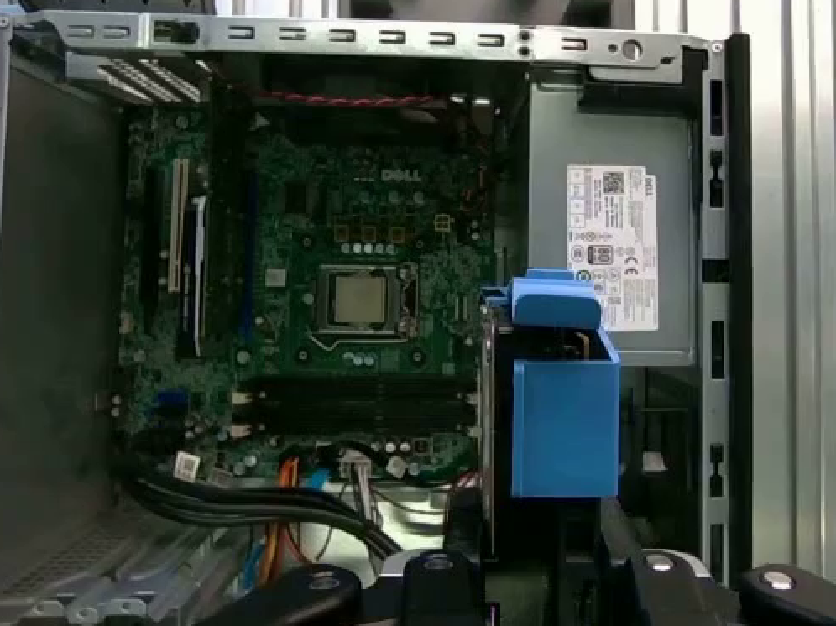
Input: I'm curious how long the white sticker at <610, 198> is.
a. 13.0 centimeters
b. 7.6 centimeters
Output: b
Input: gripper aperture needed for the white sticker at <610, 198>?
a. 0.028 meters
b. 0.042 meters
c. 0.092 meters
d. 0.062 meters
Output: b
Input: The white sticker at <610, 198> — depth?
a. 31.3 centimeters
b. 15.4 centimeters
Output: a
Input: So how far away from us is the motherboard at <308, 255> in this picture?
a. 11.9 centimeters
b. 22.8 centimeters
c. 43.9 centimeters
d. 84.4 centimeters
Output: c
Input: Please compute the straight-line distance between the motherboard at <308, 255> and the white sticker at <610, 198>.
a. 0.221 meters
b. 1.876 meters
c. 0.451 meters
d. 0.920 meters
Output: a
